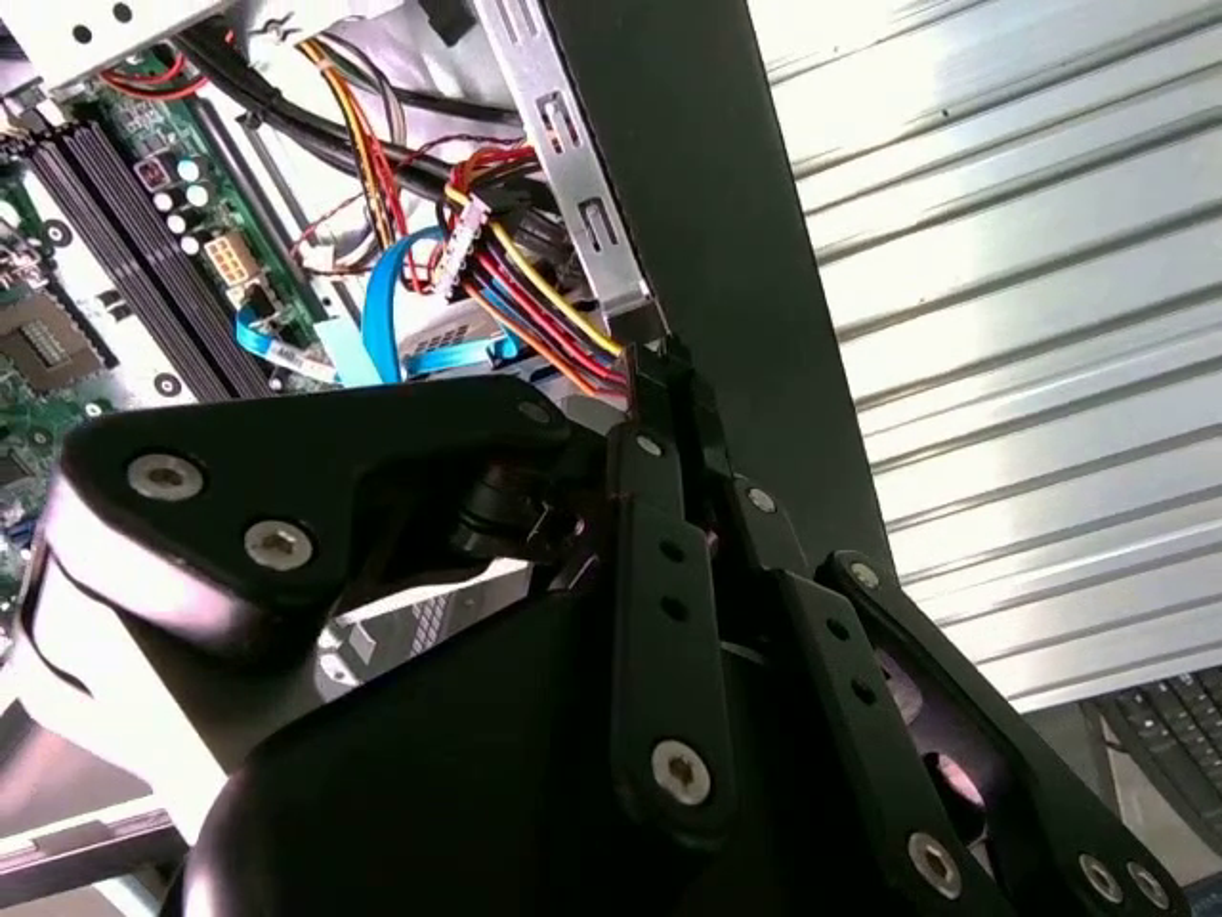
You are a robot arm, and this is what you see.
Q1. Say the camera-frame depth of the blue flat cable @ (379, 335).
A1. 16.5 centimetres

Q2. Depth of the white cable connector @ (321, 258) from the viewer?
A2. 31.7 centimetres

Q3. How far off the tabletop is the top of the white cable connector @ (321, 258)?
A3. 2.8 centimetres

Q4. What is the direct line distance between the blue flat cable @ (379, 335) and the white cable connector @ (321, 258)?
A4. 17.7 centimetres

